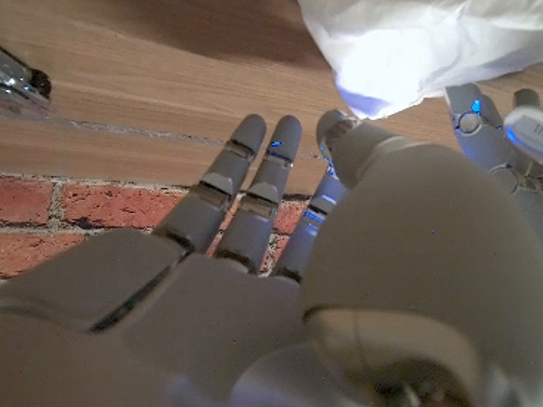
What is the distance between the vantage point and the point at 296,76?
20.2cm

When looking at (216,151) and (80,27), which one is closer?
(80,27)

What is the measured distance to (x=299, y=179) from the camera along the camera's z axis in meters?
0.526

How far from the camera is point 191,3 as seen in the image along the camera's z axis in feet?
0.480

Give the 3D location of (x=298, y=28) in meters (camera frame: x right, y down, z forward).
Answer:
(0.014, -0.078, 0.158)

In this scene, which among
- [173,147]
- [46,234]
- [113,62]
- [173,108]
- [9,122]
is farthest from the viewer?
[46,234]

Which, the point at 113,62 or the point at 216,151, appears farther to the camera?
the point at 216,151

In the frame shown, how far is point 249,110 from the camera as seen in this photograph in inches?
10.12

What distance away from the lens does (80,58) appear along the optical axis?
196mm

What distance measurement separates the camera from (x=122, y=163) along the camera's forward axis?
1.426 feet

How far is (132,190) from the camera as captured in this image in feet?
1.838

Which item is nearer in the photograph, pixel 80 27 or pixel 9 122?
pixel 80 27

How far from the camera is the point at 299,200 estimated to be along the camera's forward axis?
67.7cm

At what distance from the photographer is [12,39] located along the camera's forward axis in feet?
0.601

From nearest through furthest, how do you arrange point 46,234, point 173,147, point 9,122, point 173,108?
point 173,108
point 9,122
point 173,147
point 46,234

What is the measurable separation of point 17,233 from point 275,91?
1.510ft

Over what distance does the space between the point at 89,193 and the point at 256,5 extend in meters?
0.479

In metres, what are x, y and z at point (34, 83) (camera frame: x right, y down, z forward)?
(-0.135, -0.064, 0.210)

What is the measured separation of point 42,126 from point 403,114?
30.5 centimetres

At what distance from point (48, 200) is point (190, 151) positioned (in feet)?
0.904

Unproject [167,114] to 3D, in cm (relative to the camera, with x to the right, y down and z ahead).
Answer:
(-8.0, -6.5, 27.3)

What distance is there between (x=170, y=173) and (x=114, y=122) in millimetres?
201

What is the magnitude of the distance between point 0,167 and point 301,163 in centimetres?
38.7
